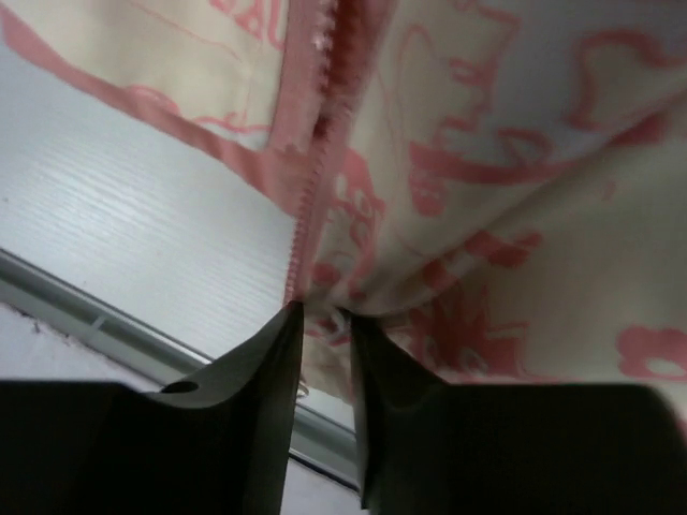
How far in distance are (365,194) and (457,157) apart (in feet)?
0.087

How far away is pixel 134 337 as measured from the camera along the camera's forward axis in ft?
0.689

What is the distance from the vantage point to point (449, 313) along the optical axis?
11.9 centimetres

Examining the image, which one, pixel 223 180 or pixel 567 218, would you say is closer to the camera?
pixel 567 218

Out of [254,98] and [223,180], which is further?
[223,180]

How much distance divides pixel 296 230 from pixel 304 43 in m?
0.059

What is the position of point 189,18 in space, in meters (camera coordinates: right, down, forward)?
(-0.032, -0.052, 0.087)

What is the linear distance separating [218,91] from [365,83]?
0.033 meters

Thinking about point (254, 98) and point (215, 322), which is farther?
point (215, 322)

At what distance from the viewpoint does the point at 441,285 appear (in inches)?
4.39

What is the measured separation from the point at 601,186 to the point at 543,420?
7.7cm

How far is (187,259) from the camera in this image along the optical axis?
0.525 ft

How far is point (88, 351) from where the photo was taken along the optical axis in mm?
223

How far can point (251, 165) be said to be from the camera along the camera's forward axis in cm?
11.7

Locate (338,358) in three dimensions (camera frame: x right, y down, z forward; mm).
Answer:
(-2, 34, 150)

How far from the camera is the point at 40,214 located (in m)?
0.170

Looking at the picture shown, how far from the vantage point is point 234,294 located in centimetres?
16.4
